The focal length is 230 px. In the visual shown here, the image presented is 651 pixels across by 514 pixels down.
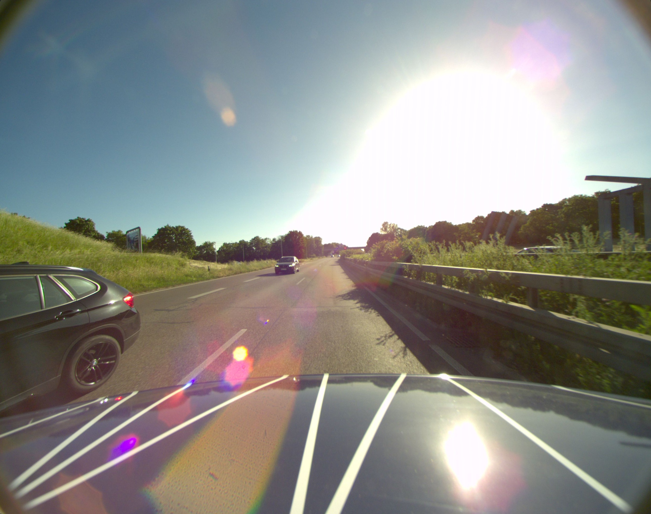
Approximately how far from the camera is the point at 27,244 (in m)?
16.1

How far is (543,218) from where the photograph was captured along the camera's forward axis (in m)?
78.8

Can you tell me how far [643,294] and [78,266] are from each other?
20.2 m

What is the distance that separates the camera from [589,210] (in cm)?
6734

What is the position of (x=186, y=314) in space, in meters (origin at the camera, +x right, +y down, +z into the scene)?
(-4.26, 1.67, 6.94)

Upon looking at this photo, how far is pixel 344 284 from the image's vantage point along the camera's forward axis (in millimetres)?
12986

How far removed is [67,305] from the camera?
2871 millimetres

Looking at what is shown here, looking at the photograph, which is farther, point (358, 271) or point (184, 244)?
point (184, 244)

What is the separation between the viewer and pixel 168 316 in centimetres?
685

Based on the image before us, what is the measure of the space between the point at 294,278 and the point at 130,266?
1043cm

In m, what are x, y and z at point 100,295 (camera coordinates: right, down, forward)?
(-3.02, 0.48, 3.05)

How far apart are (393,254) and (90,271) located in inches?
639

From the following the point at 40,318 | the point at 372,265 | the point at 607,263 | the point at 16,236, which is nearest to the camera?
the point at 40,318

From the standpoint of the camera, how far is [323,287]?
1218 cm

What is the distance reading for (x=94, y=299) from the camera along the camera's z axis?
3020 mm

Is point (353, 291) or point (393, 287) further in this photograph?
point (353, 291)

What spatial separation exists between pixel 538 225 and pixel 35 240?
4479 inches

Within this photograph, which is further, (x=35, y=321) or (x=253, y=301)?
(x=253, y=301)

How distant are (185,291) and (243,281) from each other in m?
4.43

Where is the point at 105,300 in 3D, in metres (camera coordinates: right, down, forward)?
(-3.08, 0.56, 3.18)

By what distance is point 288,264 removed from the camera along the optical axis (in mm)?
20993

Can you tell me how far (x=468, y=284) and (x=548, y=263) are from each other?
109 inches

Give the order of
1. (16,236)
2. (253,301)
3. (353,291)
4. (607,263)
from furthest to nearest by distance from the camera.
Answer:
(16,236) > (353,291) > (253,301) > (607,263)
